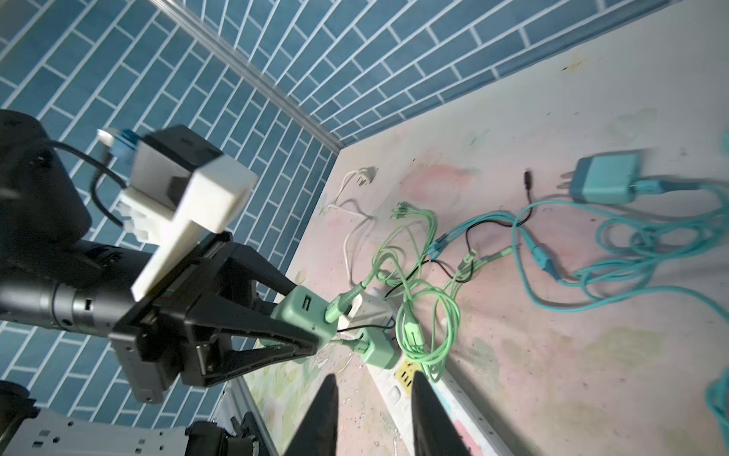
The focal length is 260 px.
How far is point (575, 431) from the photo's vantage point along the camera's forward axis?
21.0 centimetres

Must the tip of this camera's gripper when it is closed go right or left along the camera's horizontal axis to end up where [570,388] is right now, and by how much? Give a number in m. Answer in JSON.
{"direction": "right", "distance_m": 0.175}

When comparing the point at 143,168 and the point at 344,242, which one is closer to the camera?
the point at 143,168

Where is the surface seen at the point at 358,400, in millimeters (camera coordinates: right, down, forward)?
(-18, 224, 381)

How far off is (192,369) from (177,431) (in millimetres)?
378

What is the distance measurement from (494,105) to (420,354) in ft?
1.301

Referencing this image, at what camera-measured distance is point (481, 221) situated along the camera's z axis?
14.07 inches

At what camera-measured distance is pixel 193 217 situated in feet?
0.385

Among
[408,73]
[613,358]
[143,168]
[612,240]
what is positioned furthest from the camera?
[408,73]

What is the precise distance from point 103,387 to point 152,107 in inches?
24.42

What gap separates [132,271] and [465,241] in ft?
1.137

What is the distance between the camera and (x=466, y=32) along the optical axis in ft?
1.451

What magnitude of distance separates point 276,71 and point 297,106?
0.116 metres

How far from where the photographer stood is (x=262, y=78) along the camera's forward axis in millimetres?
751

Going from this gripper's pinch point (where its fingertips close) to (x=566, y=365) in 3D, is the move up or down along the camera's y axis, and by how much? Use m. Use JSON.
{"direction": "down", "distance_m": 0.057}

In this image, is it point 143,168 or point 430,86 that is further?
point 430,86

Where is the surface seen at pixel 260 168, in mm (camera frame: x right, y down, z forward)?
(-334, -196, 778)

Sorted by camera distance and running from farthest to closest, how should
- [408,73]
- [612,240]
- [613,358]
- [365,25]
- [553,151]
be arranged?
[408,73], [365,25], [553,151], [612,240], [613,358]

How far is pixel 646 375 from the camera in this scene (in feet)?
0.641

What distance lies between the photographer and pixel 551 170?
318 mm

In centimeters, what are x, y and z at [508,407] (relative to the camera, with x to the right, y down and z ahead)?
(13.3, 15.3, 24.9)

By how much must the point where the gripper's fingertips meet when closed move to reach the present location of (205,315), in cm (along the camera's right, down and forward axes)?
(-8.3, -1.3, 3.7)

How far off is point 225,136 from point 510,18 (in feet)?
2.305

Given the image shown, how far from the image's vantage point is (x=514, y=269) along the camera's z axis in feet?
0.985

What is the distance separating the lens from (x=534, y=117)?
1.205 feet

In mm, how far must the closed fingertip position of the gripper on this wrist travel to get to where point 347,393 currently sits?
359

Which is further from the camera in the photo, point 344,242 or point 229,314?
point 344,242
